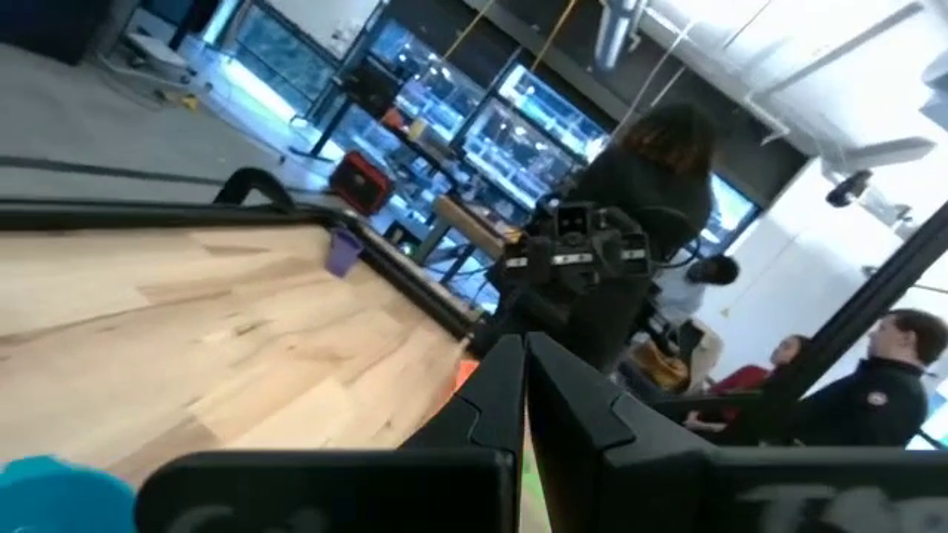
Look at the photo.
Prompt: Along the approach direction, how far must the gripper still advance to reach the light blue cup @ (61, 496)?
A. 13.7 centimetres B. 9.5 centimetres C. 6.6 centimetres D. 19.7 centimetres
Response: C

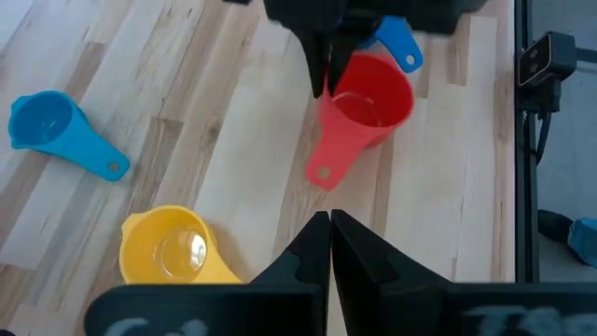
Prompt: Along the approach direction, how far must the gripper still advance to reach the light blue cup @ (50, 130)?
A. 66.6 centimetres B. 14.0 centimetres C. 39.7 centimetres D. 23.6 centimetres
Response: D

